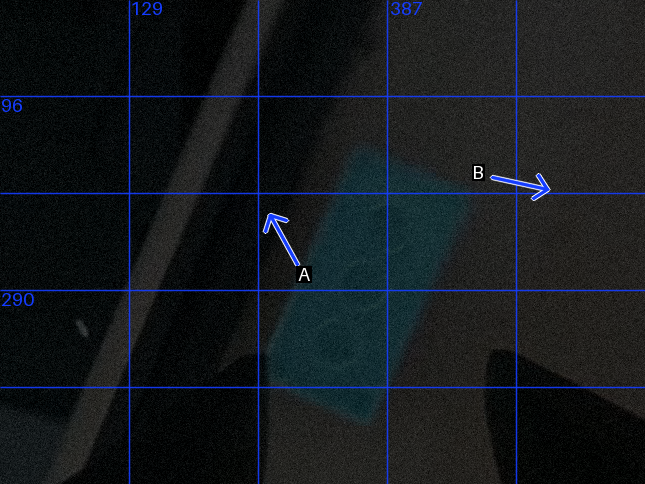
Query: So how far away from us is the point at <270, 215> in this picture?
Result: 161 mm
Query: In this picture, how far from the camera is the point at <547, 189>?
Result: 171 mm
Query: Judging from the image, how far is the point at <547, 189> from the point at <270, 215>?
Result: 73 mm
